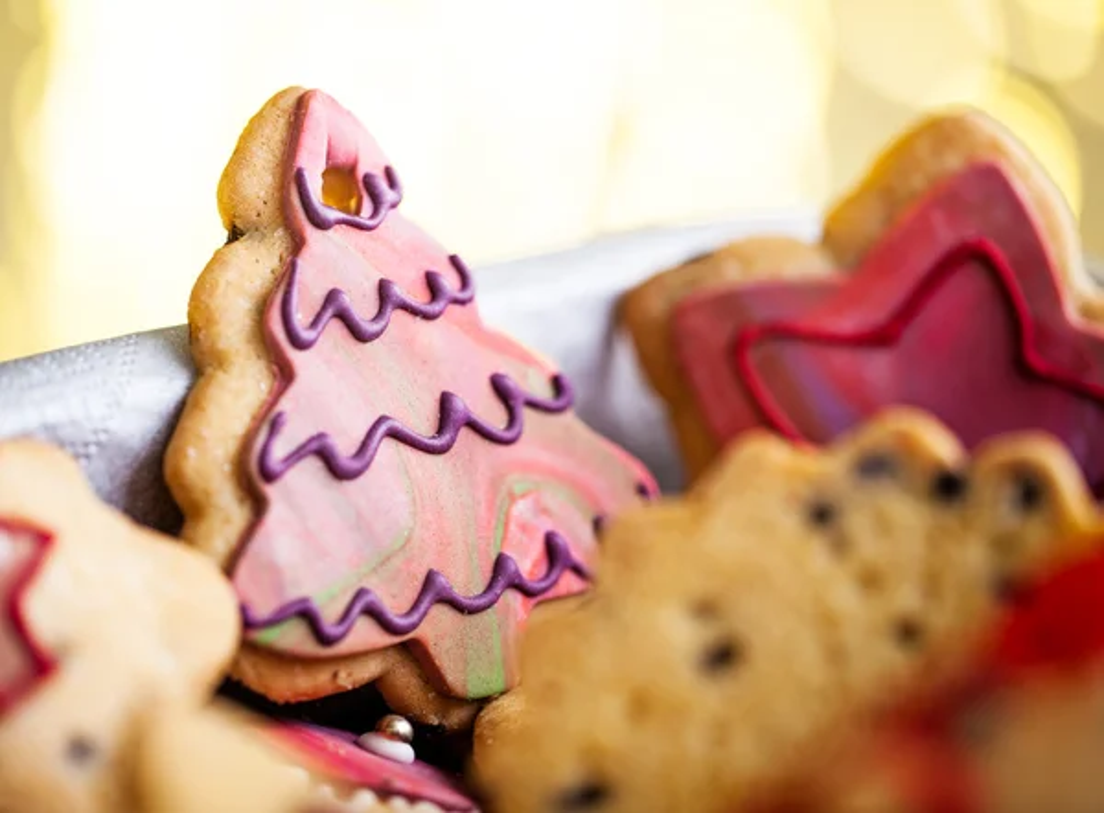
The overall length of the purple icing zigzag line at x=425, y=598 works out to 4.4 cm.
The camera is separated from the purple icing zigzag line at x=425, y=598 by 25.8 cm.
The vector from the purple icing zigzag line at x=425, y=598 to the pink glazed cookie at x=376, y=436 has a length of 2.1 cm.
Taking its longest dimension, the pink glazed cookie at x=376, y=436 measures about 8.2 cm.
